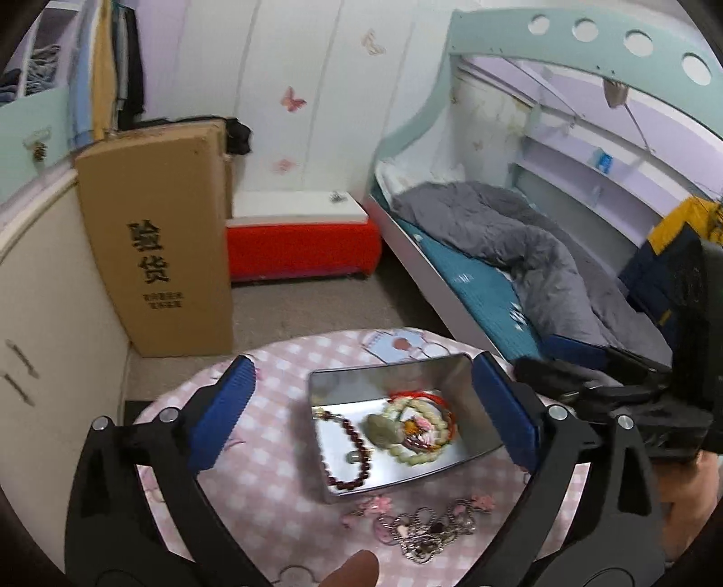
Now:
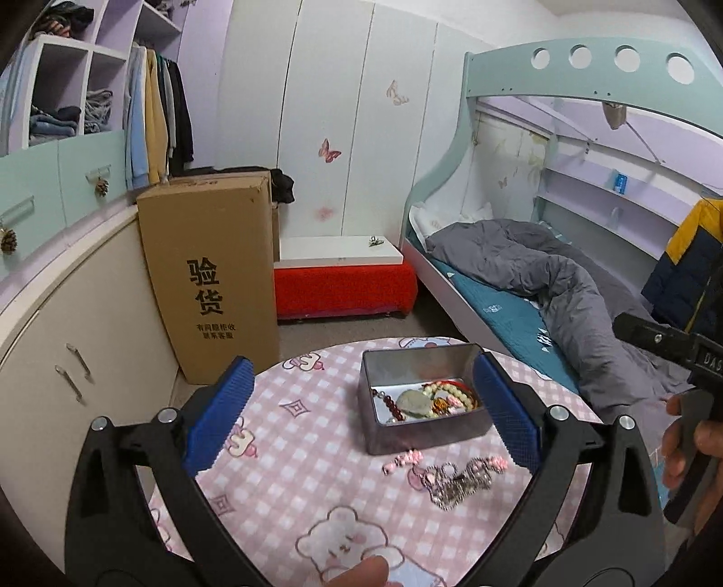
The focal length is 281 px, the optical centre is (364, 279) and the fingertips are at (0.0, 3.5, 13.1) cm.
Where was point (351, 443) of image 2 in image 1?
[300, 488]
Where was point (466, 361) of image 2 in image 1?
[451, 371]
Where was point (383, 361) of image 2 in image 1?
[338, 376]
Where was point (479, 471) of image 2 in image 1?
[461, 515]
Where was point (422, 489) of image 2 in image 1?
[392, 542]
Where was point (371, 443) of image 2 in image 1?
[325, 489]
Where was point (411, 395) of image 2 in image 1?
[375, 420]
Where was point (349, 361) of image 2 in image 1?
[294, 366]
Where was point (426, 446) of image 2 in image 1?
[396, 488]
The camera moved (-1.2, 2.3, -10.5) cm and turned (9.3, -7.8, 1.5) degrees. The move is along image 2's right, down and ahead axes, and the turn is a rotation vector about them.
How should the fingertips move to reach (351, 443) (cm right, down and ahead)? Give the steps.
Match in image 1: (300, 488)
Lens distortion: too large to triangulate
Depth by eye: about 25.5 cm
Right of the camera: about -1.3 cm
Down from the camera: about 17.1 cm
From the fingertips = (right, down, depth) - fingertips = (-1.3, 17.1, 25.5) - (0.0, 3.5, 13.1) = (-1.3, 13.6, 12.4) cm
Between the fingers? no
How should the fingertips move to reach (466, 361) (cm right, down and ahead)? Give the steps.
Match in image 1: (451, 371)
Lens distortion: small
Corrected for the turn = (451, 371) rotated by (-9.3, 7.8, -1.5) degrees = (507, 429)
Shift in y = 429 - 361 = 68 px
Pixels from centre = 429 - 279 = 150 px
Depth = (focal length * move down - pixels from centre * move ahead) / shift = (281 * 2.3 - 150 * (-10.5)) / 68 = (646.3 - (-1575)) / 68 = 2221.3 / 68 = 32.7 cm
Right of the camera: about 13.0 cm
Down from the camera: about 10.5 cm
From the fingertips = (right, down, depth) - fingertips = (13.0, 10.5, 32.7) - (0.0, 3.5, 13.1) = (13.0, 7.0, 19.6) cm
Between the fingers? no
